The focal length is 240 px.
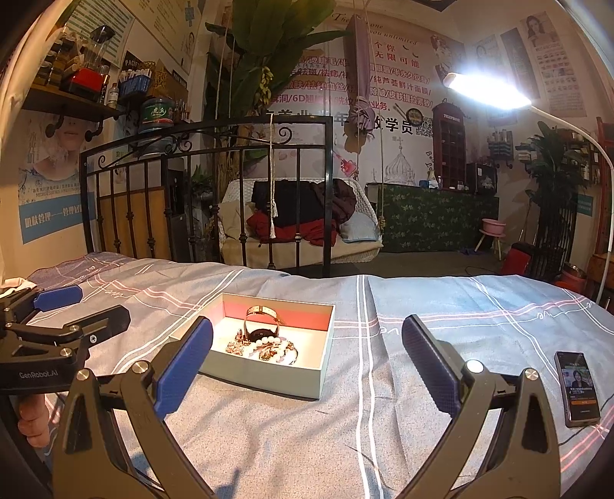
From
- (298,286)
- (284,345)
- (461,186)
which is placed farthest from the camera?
(461,186)

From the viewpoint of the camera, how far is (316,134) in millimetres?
2521

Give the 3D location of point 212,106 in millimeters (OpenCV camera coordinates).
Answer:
(-1035, -1560, 2110)

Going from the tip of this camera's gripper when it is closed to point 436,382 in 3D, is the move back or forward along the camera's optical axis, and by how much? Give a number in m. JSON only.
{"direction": "back", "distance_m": 0.062}

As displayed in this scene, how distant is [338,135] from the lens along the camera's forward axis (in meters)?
2.515

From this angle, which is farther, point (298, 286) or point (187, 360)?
point (298, 286)

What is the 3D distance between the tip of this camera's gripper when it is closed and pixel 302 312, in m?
0.248

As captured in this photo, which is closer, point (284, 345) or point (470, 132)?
point (284, 345)

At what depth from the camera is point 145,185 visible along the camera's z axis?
0.843 metres

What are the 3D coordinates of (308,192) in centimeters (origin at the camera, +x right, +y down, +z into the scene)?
(1.6, -42.1, 174.9)

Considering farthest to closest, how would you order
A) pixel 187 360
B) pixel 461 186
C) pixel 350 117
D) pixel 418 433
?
pixel 461 186 > pixel 350 117 > pixel 418 433 > pixel 187 360

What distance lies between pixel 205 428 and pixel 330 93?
301.5 cm

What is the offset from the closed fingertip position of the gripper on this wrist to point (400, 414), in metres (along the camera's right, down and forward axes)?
(0.098, 0.139, 0.060)

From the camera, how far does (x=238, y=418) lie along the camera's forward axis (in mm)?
192

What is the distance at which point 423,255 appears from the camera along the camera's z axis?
7.757ft

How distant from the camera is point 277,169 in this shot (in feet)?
8.376

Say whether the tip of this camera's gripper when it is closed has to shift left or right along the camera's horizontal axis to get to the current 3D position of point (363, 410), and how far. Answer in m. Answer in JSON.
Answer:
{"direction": "right", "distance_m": 0.058}

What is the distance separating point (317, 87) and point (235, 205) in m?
1.850

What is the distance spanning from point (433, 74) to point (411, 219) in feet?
7.518

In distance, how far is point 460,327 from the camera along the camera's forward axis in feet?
1.059

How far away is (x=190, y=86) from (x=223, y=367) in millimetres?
2791

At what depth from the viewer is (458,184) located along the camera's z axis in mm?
2614

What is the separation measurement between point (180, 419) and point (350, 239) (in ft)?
4.689

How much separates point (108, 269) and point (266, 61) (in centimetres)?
221.7

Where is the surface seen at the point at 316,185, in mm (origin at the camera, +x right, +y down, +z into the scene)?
(78, -482, 1771)

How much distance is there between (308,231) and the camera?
5.011ft

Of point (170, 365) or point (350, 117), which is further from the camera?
point (350, 117)
